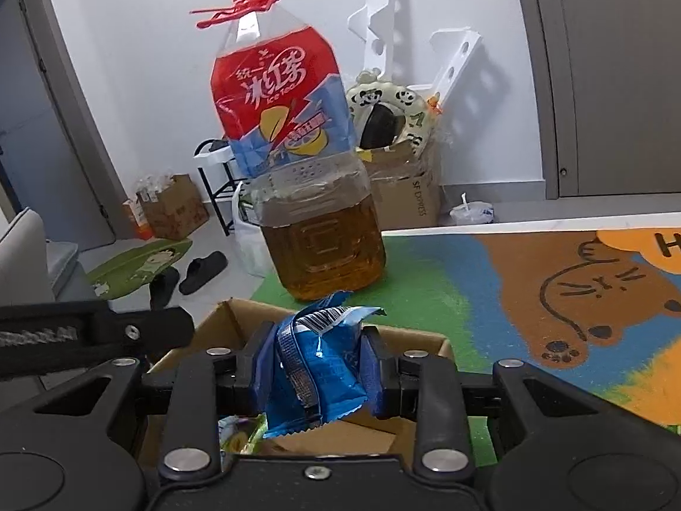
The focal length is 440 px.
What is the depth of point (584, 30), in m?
1.334
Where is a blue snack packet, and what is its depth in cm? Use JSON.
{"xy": [316, 383], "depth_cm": 12.2}
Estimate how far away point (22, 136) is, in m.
2.431
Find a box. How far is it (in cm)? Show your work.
Pixel: (175, 210)
Opposite edges: (164, 188), (186, 236)
Size in pixels = sqrt((186 - 164)**2 + (236 - 188)**2) = 53 px
Physical size ~ 30.5 cm
Distance = focal length * physical size / size in pixels = 440 * 30.5 / 53 = 253.2 cm
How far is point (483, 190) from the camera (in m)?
1.869
